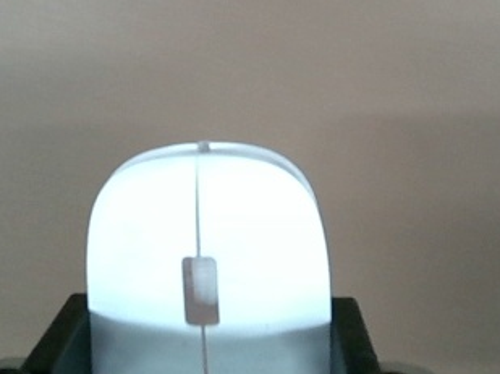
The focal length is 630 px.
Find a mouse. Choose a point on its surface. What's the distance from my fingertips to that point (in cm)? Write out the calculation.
Where the fingertips would meet: at (211, 347), depth ~ 16.4 cm
Mouse: at (207, 253), depth ~ 14.4 cm
Forward = object depth - fingertip depth = 14.4 - 16.4 = -2.0 cm
Right of the fingertips ~ 0.0 cm
Down from the fingertips ~ -3.0 cm
Total distance = sqrt(forward**2 + right**2 + down**2) = sqrt((-2.0)**2 + 0.0**2 + (-3.0)**2) = 3.6 cm
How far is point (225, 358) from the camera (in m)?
0.15
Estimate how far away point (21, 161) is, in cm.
30.1
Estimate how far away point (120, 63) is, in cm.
28.9
